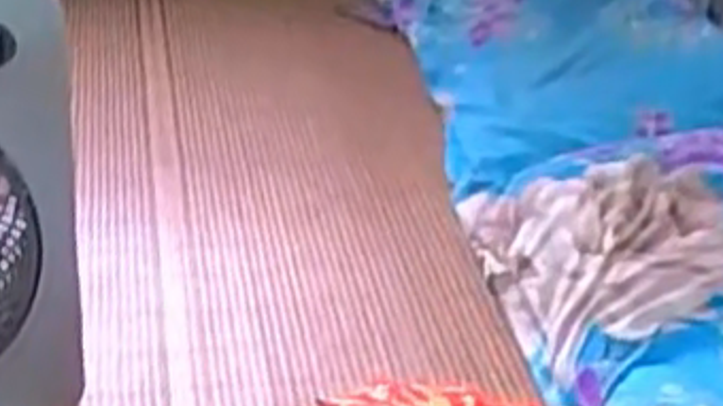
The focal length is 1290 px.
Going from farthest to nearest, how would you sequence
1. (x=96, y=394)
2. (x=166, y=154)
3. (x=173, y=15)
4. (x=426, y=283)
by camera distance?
1. (x=173, y=15)
2. (x=166, y=154)
3. (x=426, y=283)
4. (x=96, y=394)

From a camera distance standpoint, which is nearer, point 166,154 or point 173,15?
point 166,154

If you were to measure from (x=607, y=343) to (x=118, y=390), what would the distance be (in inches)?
15.61

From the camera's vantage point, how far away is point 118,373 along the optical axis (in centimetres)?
106.0

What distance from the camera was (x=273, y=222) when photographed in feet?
4.308

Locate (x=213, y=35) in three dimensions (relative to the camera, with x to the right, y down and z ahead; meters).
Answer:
(-0.214, -0.243, 1.839)

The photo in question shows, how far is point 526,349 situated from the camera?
1.114m

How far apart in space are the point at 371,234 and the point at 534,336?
0.242 m

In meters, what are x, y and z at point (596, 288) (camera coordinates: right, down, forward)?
(0.200, 0.072, 1.128)

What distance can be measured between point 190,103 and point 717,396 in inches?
28.54

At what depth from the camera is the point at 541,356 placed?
1095 mm

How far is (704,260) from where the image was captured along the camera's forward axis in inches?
44.91

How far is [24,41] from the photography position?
0.848 metres

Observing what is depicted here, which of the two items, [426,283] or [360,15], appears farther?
[360,15]

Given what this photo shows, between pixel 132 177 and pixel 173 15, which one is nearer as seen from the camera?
pixel 132 177

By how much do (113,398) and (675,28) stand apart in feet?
2.736

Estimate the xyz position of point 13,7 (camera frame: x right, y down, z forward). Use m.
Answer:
(-0.231, -0.130, 0.835)

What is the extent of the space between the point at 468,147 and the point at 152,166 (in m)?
0.337

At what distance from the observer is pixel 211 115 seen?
145.6cm

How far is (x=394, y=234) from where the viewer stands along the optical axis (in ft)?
4.217

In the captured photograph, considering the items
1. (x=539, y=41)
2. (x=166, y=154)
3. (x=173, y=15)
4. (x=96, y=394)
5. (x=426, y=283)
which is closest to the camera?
(x=96, y=394)

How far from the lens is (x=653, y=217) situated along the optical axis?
119.0cm

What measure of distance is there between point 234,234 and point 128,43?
1.222 feet
